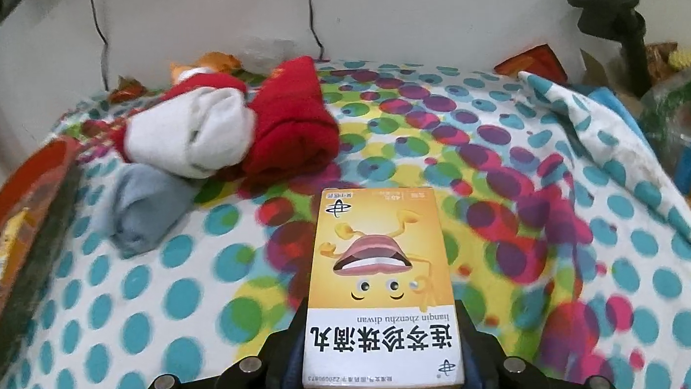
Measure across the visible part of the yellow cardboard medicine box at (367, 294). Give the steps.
Physical size ≈ 5.0 cm
Endpoints: (308, 294), (453, 294)
Apparent size = 453 - 308 = 145 px
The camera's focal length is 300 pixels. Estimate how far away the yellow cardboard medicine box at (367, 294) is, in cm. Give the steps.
Depth = focal length · physical size / apparent size = 300 · 5.0 / 145 = 10.3 cm
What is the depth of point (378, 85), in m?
0.268
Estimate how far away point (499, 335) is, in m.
0.122
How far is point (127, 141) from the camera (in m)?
0.127
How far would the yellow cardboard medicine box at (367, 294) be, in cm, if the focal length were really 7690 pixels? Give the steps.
Depth = focal length · physical size / apparent size = 7690 · 5.0 / 145 = 265.2 cm
